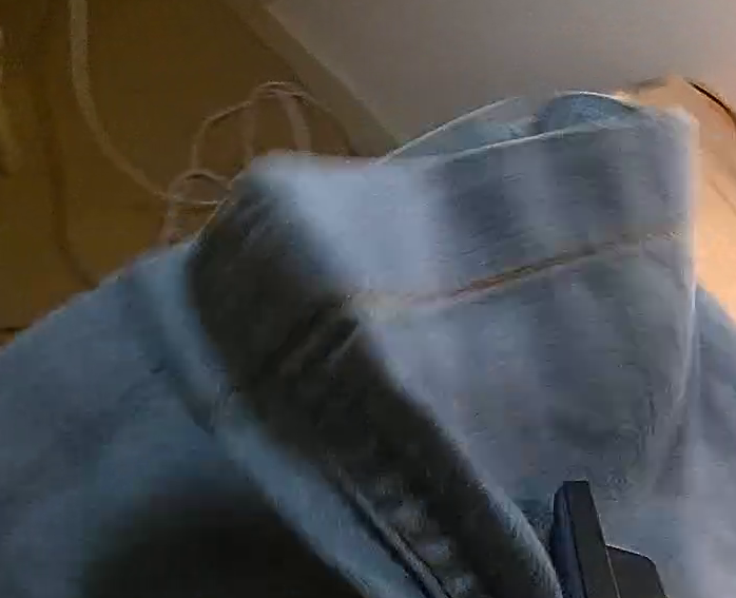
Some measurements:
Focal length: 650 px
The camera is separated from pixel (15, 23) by 27.4 in.
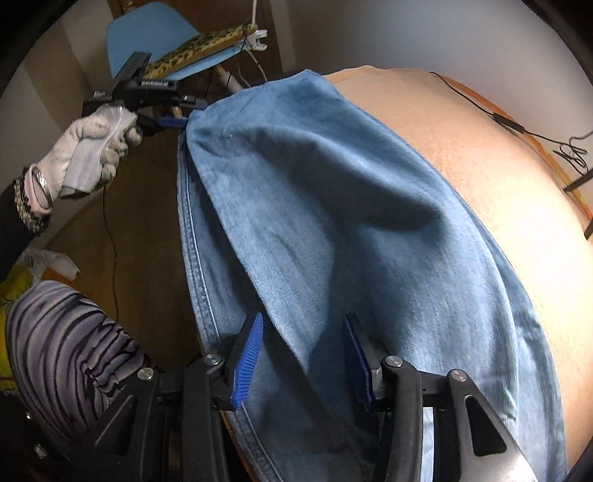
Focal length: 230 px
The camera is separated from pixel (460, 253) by 4.0 in.
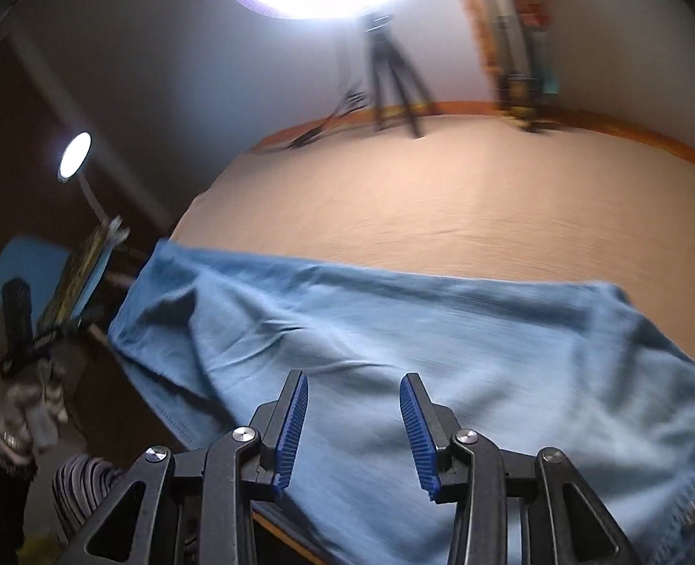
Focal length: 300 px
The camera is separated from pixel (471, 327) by 8.4 in.
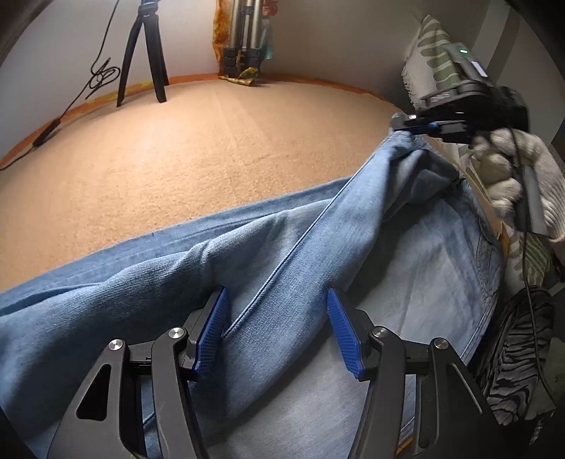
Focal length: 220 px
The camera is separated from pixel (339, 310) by 3.8 in.
